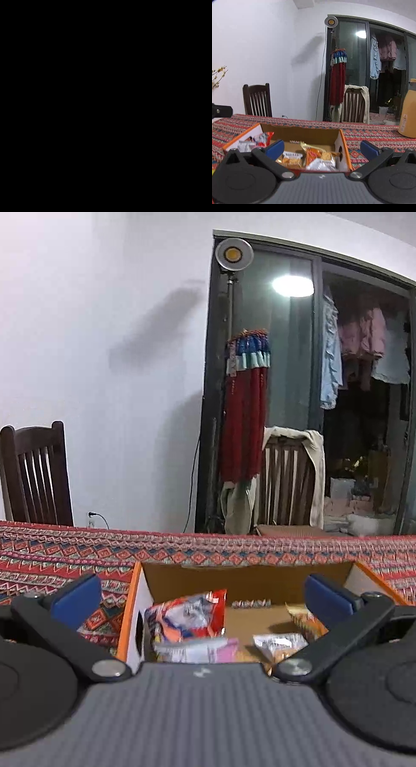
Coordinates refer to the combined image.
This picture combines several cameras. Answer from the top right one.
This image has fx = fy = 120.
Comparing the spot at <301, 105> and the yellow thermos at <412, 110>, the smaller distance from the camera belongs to the yellow thermos at <412, 110>.
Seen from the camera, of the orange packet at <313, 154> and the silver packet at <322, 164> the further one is the orange packet.
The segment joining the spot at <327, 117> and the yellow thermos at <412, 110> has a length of 1477 millimeters.
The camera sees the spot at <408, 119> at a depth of 443 millimeters.
